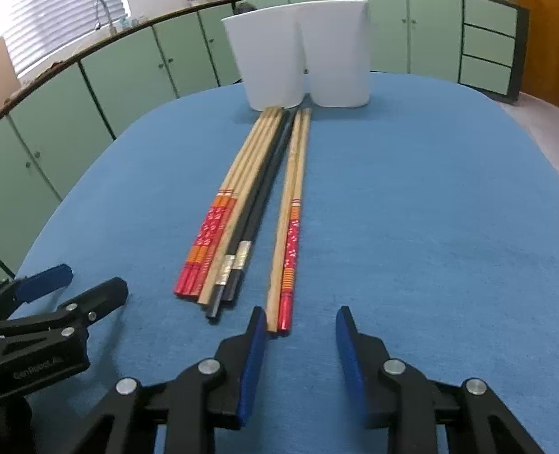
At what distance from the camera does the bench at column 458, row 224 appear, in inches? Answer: 5.8 inches
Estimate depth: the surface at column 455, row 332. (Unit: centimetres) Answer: 10.6 centimetres
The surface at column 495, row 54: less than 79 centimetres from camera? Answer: nope
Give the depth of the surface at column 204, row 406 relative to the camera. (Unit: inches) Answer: 2.3 inches
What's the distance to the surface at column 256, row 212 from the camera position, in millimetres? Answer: 182 millimetres
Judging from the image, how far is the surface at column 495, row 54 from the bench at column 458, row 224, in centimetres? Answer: 194.3 centimetres
